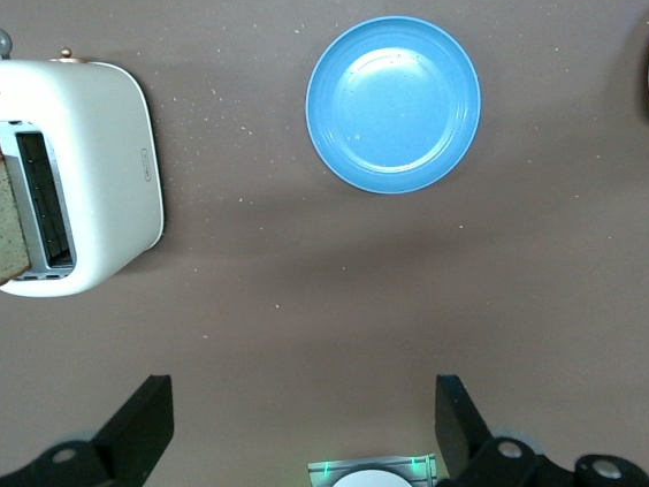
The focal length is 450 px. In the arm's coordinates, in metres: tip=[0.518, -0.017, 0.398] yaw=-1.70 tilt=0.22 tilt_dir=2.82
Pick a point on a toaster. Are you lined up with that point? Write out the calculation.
Toaster: at (66, 118)
Spot straight below the gripper: (338, 168)
Gap right in the image: about -0.234 m
Gap up in the image: about 0.078 m
Image right, in the arm's axes = (cos(yaw), sin(yaw)) = (cos(-1.70), sin(-1.70)) = (-0.129, -0.992)
Image up, in the arm's axes = (-sin(yaw), cos(yaw)) = (0.992, -0.129)
Move = gap right * image right + gap up * image up = -0.234 * (-0.129, -0.992) + 0.078 * (0.992, -0.129) = (0.108, 0.222) m
Target = tip + move = (0.518, -0.017) + (0.108, 0.222) = (0.626, 0.205) m
Length of the move = sqrt(0.108^2 + 0.222^2) = 0.247 m
Lined up (within 0.02 m)? 0.247 >= 0.02, so no
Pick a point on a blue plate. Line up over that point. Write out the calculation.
Blue plate: at (392, 109)
Spot straight below the gripper: (338, 168)
Gap right in the image: about 0.065 m
Gap up in the image: about 0.067 m
Image right, in the arm's axes = (cos(yaw), sin(yaw)) = (cos(-1.70), sin(-1.70)) = (-0.129, -0.992)
Image up, in the arm's axes = (-sin(yaw), cos(yaw)) = (0.992, -0.129)
Move = gap right * image right + gap up * image up = 0.065 * (-0.129, -0.992) + 0.067 * (0.992, -0.129) = (0.058, -0.073) m
Target = tip + move = (0.518, -0.017) + (0.058, -0.073) = (0.576, -0.090) m
Length of the move = sqrt(0.058^2 + (-0.073)^2) = 0.093 m
Already lined up (within 0.02 m)? 0.093 >= 0.02, so no
